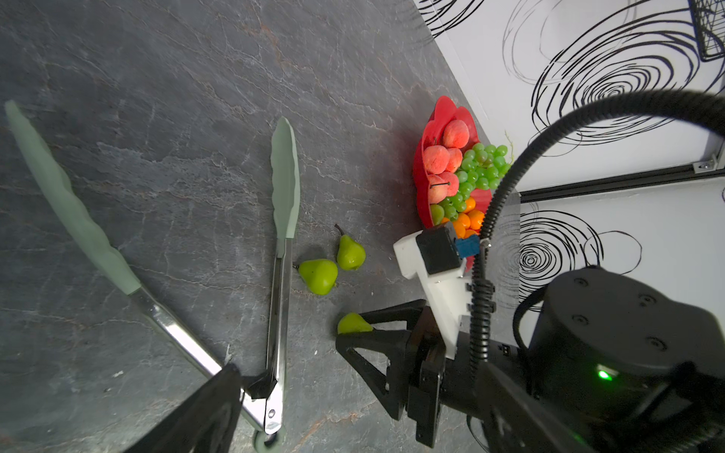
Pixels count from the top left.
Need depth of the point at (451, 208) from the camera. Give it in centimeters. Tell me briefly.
From the lens, the point at (451, 208) is about 40.9 centimeters away.
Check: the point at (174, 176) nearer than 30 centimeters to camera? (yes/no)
yes
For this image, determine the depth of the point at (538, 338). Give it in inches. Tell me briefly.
Along the camera's viewing axis, the point at (538, 338) is 6.2 inches out.
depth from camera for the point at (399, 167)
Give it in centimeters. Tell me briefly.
The depth of the point at (399, 167) is 36.4 centimeters.
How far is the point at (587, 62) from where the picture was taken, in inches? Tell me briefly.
In camera coordinates, the point at (587, 62) has a depth of 19.8 inches.
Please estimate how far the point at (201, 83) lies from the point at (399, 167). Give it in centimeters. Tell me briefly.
Taking depth into account, the point at (201, 83) and the point at (399, 167) are 24.7 centimeters apart.
